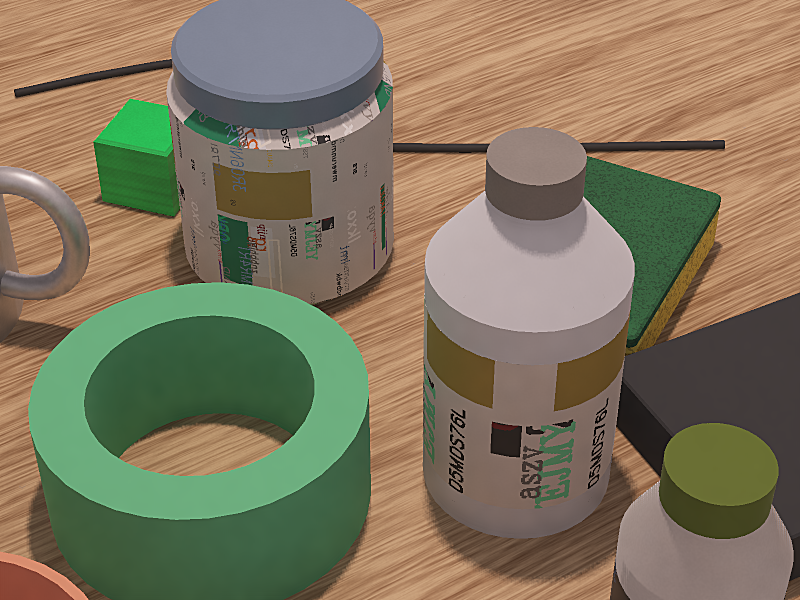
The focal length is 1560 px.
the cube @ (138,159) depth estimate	65.1 cm
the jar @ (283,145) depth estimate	56.5 cm
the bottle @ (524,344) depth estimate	47.3 cm
